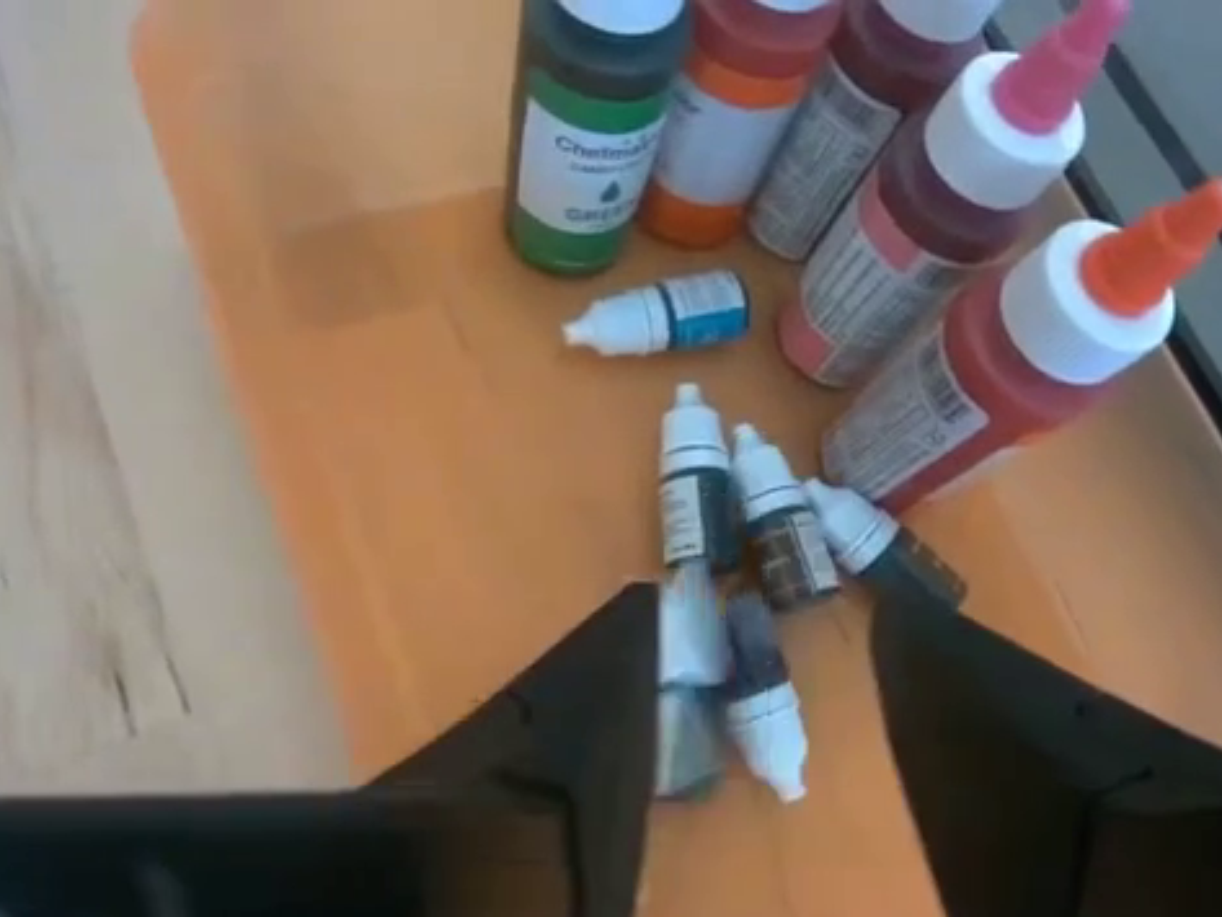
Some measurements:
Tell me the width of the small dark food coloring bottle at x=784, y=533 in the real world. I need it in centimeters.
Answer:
~1.5 centimeters
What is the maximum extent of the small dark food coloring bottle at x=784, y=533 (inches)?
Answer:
~1.9 inches
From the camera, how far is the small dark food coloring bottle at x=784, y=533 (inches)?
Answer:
~8.0 inches
